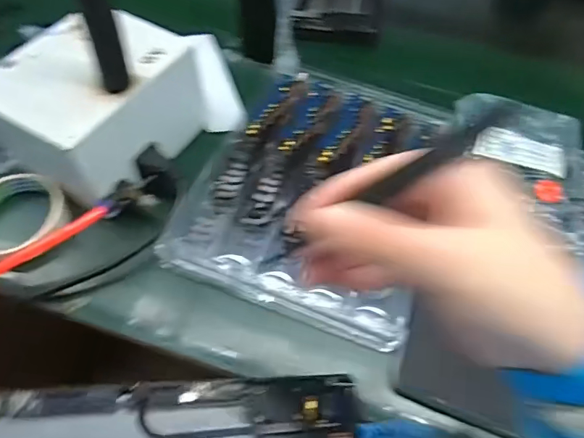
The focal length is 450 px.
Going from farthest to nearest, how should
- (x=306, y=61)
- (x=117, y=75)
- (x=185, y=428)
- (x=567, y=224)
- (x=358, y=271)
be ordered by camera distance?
1. (x=306, y=61)
2. (x=567, y=224)
3. (x=117, y=75)
4. (x=185, y=428)
5. (x=358, y=271)

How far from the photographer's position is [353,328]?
1.209ft

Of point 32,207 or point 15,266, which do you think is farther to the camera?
point 32,207

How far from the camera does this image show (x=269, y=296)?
0.388m

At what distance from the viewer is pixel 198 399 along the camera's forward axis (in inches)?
9.98

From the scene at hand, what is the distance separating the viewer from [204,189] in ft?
1.409

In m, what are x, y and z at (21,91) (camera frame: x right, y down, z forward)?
(-0.231, -0.110, 0.397)

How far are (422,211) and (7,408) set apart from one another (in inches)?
8.92

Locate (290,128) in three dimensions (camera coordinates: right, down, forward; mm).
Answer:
(-1, -95, 473)

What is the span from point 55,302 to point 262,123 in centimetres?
25.5

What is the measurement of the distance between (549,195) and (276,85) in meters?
0.311

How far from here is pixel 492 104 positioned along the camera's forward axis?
18.96 inches

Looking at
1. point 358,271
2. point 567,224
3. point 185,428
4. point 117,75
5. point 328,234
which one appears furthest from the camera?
point 567,224

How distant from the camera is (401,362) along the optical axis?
35.6 cm

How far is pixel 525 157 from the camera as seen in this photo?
0.455 meters

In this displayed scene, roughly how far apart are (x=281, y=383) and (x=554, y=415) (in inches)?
5.56

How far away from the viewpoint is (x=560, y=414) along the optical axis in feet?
0.564

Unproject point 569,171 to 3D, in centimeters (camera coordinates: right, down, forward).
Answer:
(29.2, -5.0, 45.9)

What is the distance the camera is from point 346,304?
37.2 centimetres

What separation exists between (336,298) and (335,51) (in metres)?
0.527

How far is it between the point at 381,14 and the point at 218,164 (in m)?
0.744

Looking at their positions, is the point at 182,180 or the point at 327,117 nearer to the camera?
the point at 182,180

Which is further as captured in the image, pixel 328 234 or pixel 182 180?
pixel 182 180
